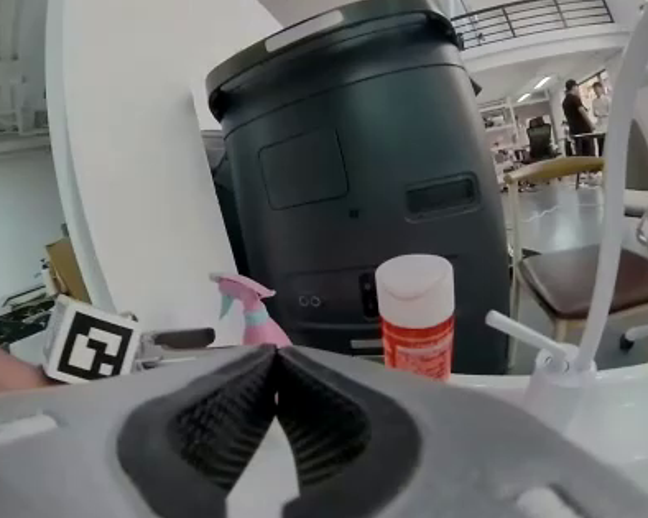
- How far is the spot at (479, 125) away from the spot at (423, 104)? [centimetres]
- 11.1 cm
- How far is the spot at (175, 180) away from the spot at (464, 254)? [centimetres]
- 50.8 cm
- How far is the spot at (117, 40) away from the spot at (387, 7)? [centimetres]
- 44.1 cm
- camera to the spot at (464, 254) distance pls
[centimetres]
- 41.4 cm
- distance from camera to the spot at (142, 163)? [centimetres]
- 29.9 cm
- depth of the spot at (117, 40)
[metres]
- 0.222 m
